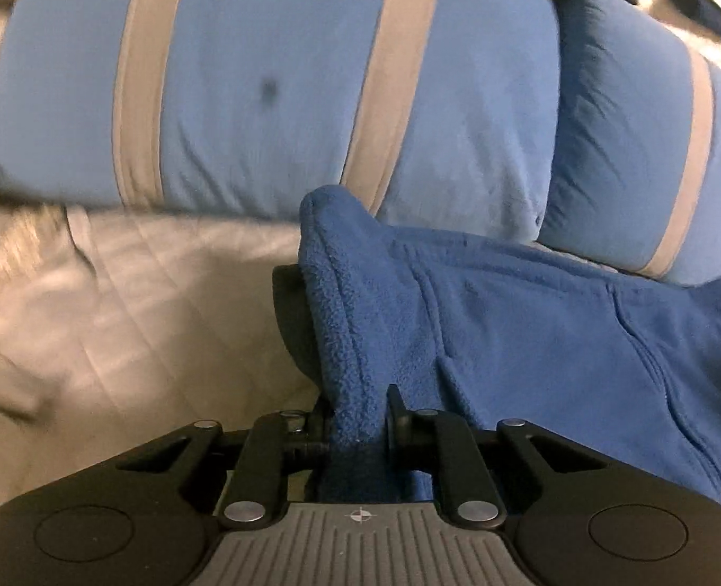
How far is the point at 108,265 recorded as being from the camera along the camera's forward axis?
0.288 meters

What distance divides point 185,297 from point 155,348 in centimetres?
5.4

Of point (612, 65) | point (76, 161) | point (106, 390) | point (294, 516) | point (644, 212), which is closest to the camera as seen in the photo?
point (294, 516)

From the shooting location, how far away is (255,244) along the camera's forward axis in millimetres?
347

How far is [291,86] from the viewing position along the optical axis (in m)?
0.275

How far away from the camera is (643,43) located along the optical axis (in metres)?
0.287

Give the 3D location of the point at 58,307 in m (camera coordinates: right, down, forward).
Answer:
(-0.242, 0.009, 0.243)

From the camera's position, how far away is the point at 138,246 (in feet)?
1.022

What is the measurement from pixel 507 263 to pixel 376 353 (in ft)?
0.653

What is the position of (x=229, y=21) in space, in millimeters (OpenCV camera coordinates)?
(-102, -212, 237)

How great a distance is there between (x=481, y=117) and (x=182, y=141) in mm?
258

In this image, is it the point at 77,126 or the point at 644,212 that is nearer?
the point at 77,126

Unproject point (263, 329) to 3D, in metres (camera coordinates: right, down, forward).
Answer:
(-0.074, 0.028, 0.288)

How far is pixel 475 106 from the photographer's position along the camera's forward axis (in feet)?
1.013

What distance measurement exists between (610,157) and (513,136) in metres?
0.132

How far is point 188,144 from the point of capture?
281mm

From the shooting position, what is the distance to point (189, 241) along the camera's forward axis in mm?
332

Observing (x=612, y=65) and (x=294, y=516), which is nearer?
(x=294, y=516)

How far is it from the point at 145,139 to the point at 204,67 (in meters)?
0.076

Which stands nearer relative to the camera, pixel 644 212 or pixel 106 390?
pixel 106 390

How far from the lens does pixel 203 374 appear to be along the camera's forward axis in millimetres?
249

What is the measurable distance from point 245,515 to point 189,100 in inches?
11.86

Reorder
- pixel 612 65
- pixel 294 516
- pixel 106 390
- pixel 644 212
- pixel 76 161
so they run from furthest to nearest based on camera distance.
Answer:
pixel 644 212, pixel 612 65, pixel 76 161, pixel 106 390, pixel 294 516
